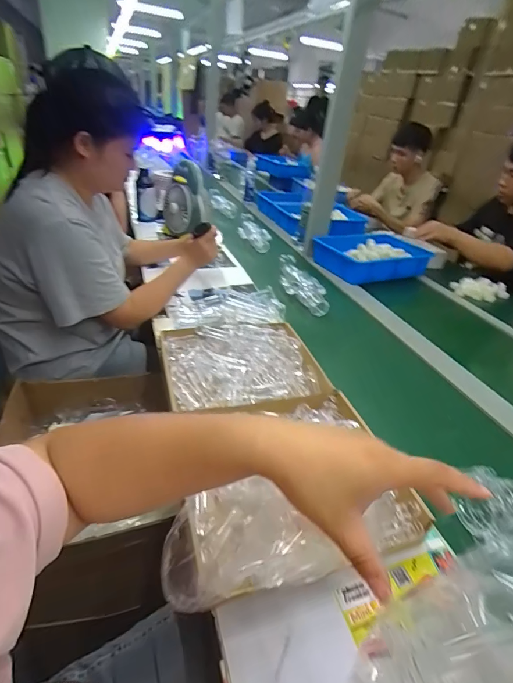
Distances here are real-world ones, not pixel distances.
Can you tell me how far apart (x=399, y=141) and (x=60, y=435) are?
2330mm

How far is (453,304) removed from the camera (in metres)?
1.363

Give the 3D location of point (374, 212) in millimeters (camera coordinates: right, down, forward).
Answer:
(677, -744, 2143)

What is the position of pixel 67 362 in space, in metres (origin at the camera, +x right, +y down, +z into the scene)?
(-0.481, 0.054, 0.948)

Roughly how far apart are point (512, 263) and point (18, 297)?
64.89 inches

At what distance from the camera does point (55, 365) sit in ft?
3.106

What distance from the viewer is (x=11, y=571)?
9.92 inches

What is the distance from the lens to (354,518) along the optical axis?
0.817 ft

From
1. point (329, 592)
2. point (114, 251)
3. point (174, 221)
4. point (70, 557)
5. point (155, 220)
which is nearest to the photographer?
point (329, 592)

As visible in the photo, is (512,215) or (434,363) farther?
(512,215)

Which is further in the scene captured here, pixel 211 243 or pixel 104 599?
pixel 211 243

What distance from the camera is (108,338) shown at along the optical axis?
99.3 centimetres

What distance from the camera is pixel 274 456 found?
0.259 meters

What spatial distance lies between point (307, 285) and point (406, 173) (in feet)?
4.550

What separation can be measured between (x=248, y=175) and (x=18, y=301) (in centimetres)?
169.5

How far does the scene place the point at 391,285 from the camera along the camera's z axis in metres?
1.422

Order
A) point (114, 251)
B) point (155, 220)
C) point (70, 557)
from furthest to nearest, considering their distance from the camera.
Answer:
point (155, 220)
point (114, 251)
point (70, 557)

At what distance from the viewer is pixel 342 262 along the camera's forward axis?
4.536 feet

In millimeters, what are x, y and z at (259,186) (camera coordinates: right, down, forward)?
(20, -960, 2309)

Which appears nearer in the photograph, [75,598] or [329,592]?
[329,592]

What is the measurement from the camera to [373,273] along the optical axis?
1.340 meters

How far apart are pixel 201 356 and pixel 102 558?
1.250 ft

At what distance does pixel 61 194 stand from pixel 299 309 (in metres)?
0.721
